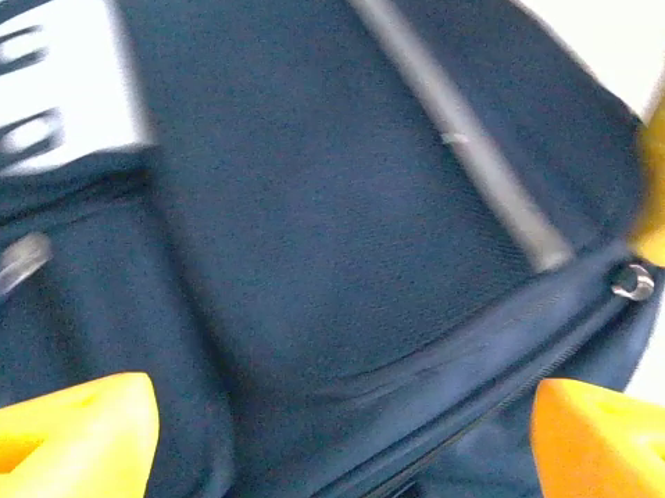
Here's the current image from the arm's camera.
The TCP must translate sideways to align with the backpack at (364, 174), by 0.3 inches to the right.
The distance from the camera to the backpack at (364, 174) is 8.0 inches.
